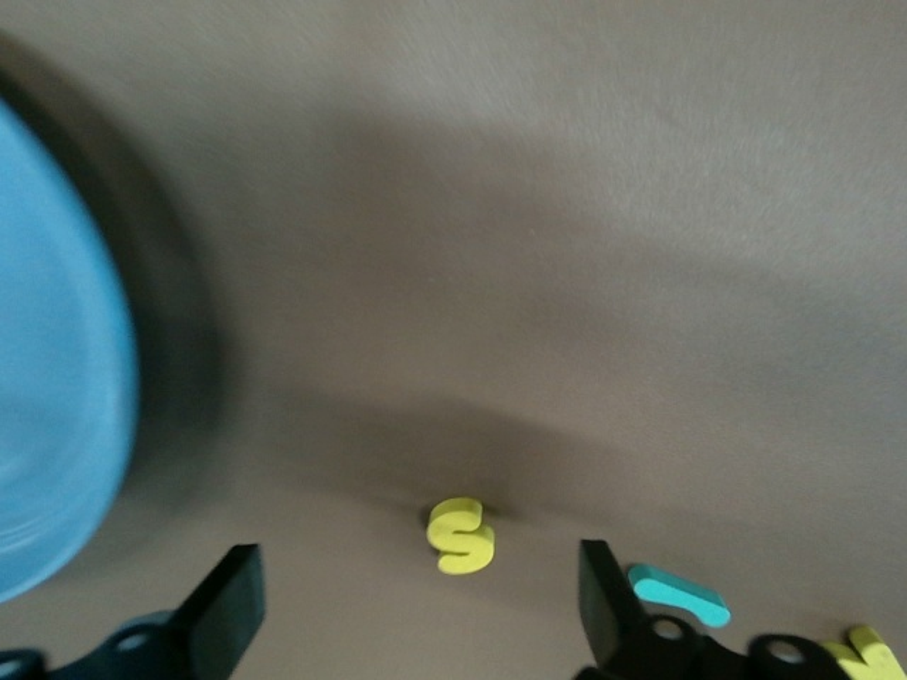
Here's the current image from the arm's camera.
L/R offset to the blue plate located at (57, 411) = Left 0.124 m
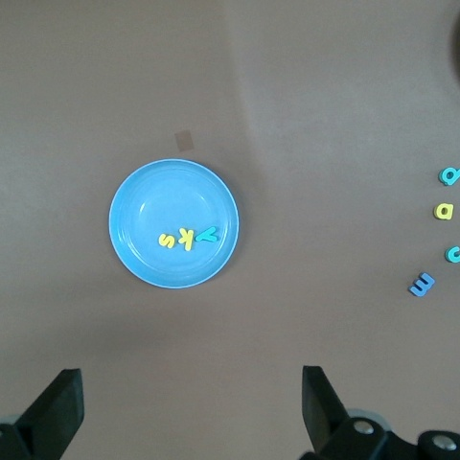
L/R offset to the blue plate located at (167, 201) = Left 0.070 m
